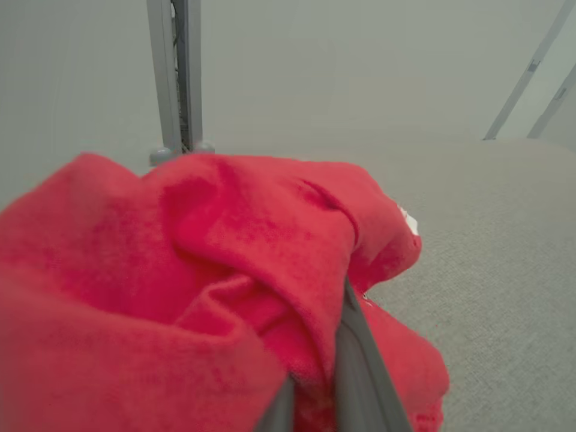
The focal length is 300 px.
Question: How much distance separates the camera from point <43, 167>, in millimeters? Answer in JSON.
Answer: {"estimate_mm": 481}

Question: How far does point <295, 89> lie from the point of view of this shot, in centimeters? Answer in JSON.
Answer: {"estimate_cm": 60.4}

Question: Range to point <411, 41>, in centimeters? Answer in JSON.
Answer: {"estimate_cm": 65.3}

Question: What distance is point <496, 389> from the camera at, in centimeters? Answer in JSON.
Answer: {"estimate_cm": 14.2}

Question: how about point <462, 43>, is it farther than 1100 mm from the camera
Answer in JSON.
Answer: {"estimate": false}

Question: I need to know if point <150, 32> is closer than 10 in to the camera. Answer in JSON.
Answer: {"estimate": false}

